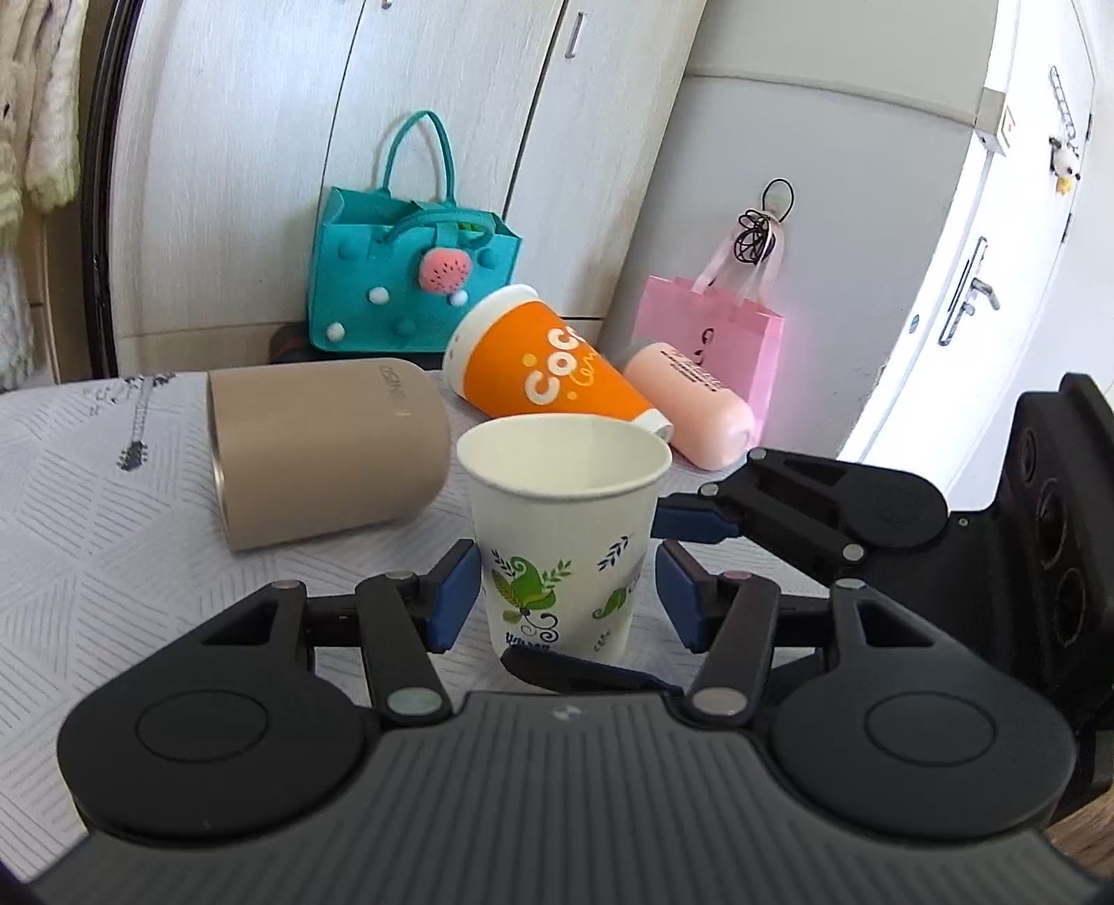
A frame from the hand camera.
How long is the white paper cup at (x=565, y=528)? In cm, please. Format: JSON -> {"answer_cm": 7.4}
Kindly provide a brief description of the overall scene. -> The photograph shows an indoor room in which several cups and containers rest on a surface covered with a patterned white cloth, with black gripper mechanisms in the foreground. Colourful bags stand or hang behind them, in front of pale cabinet doors and a grey-white wall. A white door with a metal handle is visible on the right.
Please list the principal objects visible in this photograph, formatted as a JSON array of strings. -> ["white paper cup with leaf design", "orange and white cup", "beige cylindrical container", "pink bottle", "teal bag", "pink bag", "black gripper", "second black gripper device", "patterned white cloth", "pale cabinet doors", "white door"]
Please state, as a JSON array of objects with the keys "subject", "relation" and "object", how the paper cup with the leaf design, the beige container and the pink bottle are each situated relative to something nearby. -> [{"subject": "paper cup with leaf design", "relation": "between", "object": "blue-tipped gripper fingers"}, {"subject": "beige container", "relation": "lying on", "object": "patterned white cloth"}, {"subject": "pink bottle", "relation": "next to", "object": "orange and white cup"}]
